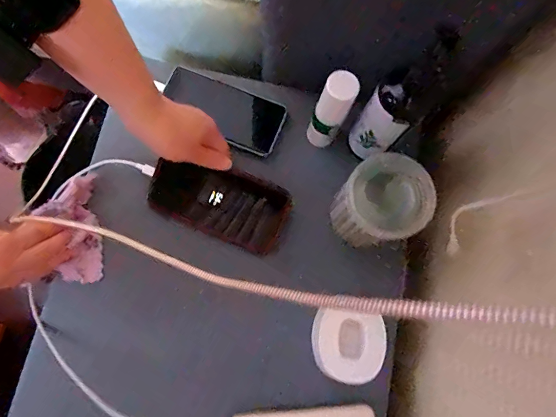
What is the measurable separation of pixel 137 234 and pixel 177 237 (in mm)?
49

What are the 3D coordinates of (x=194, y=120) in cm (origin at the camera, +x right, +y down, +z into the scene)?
(-8.7, -9.2, 40.0)

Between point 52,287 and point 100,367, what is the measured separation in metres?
0.109

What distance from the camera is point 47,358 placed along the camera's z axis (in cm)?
45.5

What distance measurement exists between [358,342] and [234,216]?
19.9 centimetres

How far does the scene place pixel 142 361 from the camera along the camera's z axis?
44.6 centimetres

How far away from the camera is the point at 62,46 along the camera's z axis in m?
0.294

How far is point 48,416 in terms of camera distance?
0.432 m

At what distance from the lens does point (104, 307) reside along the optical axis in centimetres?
45.7

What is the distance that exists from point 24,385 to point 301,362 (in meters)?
0.325

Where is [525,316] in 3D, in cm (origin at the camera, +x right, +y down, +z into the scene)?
(6.1, 2.7, 10.2)

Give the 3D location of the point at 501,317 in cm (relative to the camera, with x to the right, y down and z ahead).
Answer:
(5.8, 2.8, 10.7)

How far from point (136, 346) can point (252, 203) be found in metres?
0.217

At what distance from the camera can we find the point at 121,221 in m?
0.467

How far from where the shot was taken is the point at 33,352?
45.3cm

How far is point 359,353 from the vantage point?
0.435 meters

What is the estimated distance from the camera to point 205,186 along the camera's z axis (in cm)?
46.4

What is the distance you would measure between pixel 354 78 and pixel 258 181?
0.512ft
